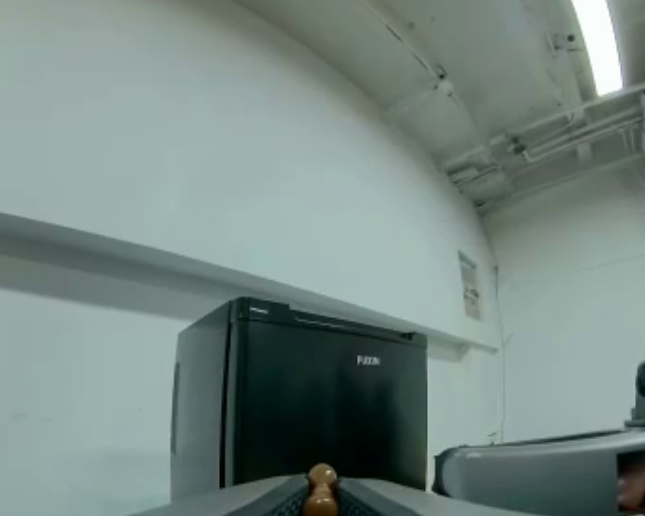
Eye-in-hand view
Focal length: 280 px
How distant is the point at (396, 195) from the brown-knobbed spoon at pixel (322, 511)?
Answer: It comes to 179.6 cm.
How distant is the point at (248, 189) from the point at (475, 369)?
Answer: It comes to 210.6 cm.
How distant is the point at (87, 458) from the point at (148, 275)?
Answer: It comes to 57.6 cm.
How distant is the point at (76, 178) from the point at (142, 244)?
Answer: It comes to 27.0 cm.
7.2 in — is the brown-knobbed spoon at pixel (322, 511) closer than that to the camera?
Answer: yep
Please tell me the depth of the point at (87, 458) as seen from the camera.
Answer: Its depth is about 52.1 cm.
